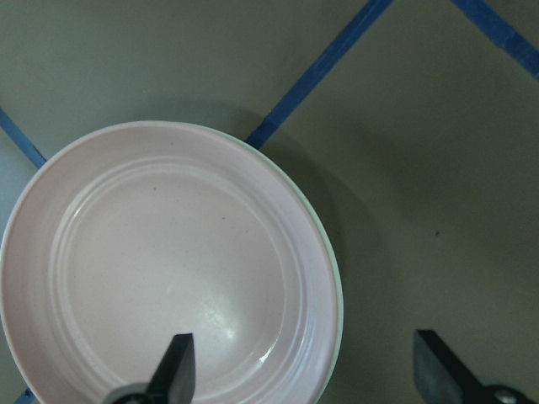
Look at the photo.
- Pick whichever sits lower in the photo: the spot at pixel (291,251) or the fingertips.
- the fingertips
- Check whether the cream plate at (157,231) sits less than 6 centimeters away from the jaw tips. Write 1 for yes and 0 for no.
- 0
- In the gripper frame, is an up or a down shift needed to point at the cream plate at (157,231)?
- up
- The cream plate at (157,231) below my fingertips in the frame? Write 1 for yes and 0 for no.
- 0
